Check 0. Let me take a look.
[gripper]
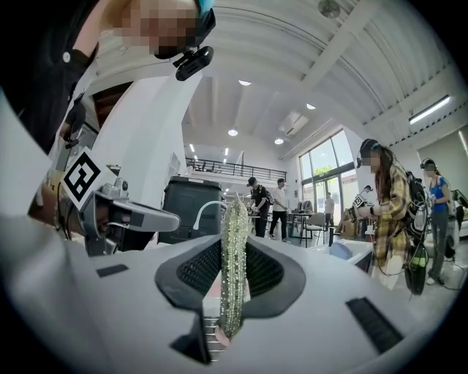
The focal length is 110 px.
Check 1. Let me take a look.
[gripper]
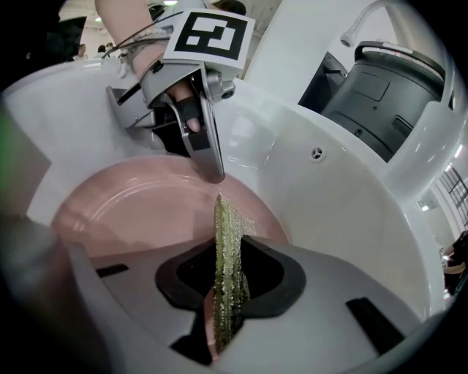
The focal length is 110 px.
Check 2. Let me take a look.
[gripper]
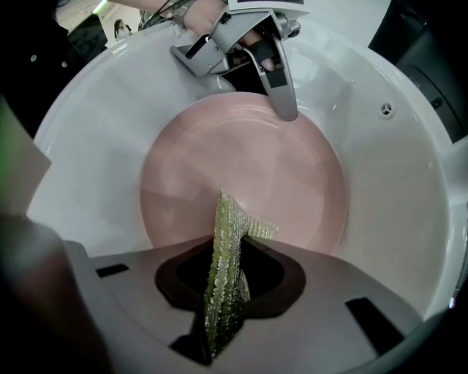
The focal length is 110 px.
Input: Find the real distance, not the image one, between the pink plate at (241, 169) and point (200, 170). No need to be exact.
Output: approx. 0.05 metres
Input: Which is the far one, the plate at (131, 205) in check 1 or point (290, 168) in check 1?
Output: point (290, 168) in check 1
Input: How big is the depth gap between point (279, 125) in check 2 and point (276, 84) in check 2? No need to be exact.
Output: approx. 0.06 metres
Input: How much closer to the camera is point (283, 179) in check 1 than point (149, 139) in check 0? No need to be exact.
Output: 0.39 metres
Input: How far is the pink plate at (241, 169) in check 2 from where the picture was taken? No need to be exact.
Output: approx. 0.15 metres
